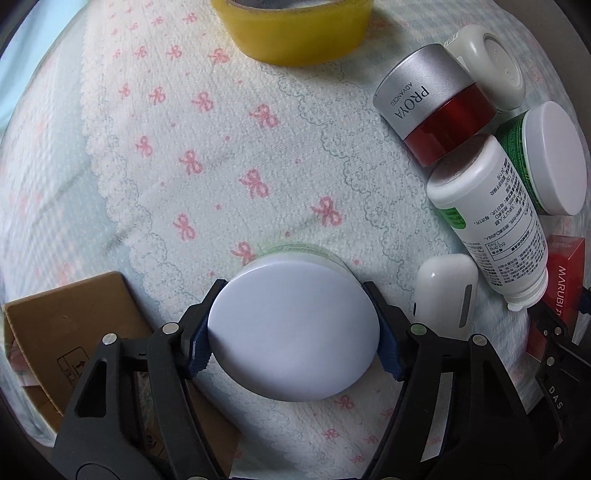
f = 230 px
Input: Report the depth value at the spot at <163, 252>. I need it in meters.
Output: Its depth is about 0.121 meters.
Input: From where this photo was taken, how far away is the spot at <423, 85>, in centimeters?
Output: The spot at <423, 85> sits about 6.8 centimeters away.
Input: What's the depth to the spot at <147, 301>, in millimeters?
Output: Close to 127 millimeters.
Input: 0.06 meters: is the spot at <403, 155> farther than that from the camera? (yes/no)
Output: Yes.
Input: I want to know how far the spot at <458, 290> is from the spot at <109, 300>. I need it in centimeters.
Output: Around 20.9 centimeters.
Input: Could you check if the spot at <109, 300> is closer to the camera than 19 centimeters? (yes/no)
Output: Yes.
